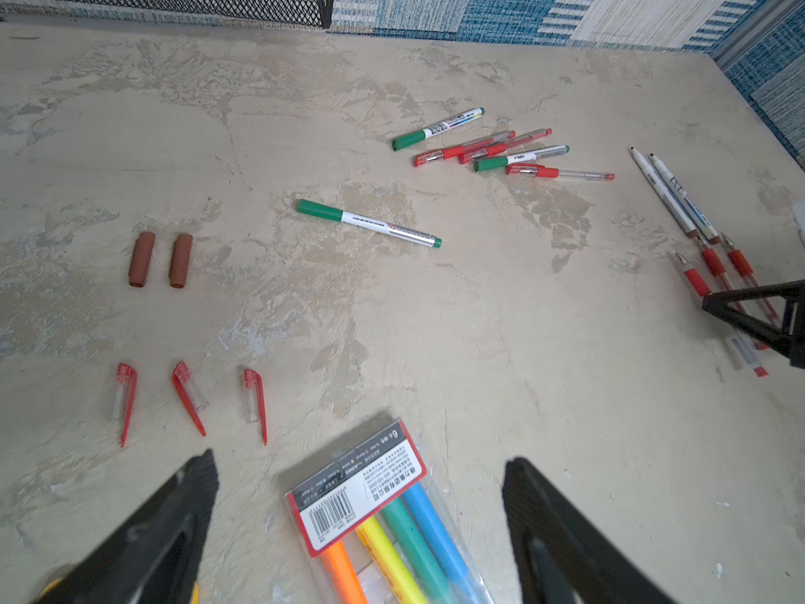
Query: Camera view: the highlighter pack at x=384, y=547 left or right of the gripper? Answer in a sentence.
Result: To bring the tool in line with the highlighter pack at x=384, y=547, nudge it right.
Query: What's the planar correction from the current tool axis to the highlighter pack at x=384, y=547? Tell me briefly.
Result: You'd move 19 mm right and 166 mm down.
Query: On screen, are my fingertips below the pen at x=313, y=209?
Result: Yes.
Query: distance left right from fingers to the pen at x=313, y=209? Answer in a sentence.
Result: The left/right displacement of the pen at x=313, y=209 relative to the tool tip is 39 mm left.
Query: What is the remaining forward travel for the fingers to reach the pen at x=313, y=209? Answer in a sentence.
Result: In the gripper's forward direction, the gap from the tips to the pen at x=313, y=209 measures 264 mm.
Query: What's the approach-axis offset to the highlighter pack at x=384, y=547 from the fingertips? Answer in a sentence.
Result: Depth-wise, along the approach, the highlighter pack at x=384, y=547 lies in front of the fingers by 72 mm.
